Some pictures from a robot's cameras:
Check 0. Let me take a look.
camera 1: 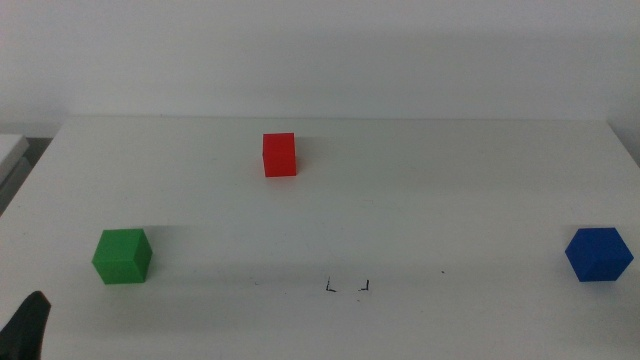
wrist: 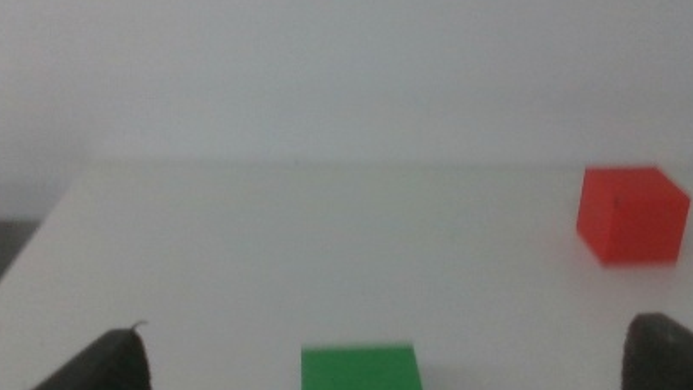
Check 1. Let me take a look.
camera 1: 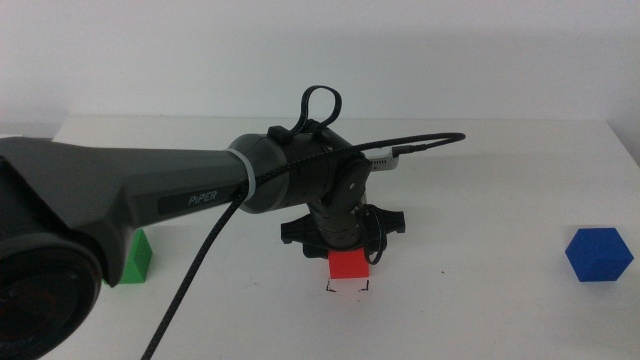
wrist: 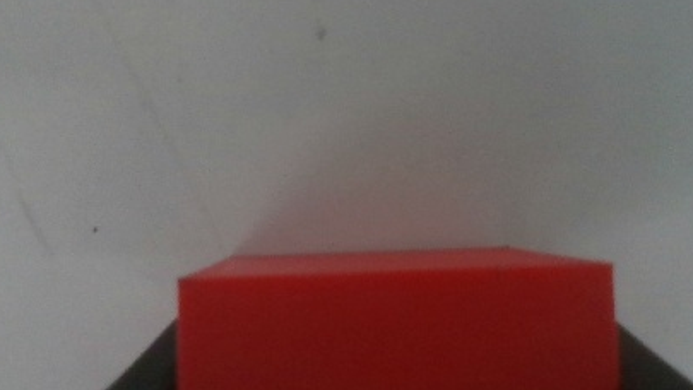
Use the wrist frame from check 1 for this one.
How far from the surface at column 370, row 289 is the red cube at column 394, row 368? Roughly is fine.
0.01 meters
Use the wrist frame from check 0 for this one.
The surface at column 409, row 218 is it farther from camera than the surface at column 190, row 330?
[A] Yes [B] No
A
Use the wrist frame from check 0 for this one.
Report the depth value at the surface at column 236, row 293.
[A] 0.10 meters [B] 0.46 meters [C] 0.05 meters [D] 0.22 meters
B
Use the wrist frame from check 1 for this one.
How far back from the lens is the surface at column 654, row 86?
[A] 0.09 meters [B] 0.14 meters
B
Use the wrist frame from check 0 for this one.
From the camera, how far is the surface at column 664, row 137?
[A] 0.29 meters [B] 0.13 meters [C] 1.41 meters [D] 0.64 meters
D
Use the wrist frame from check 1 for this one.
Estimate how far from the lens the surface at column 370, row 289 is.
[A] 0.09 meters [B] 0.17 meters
A
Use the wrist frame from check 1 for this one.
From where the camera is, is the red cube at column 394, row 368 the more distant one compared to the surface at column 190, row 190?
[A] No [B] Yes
A
